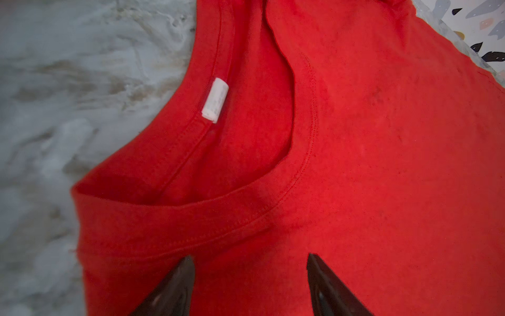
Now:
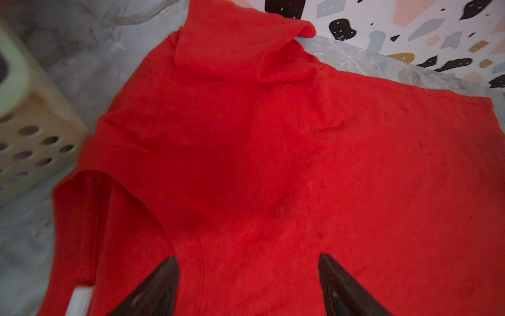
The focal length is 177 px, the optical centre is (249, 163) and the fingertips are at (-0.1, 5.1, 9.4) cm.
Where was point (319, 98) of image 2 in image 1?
[403, 27]
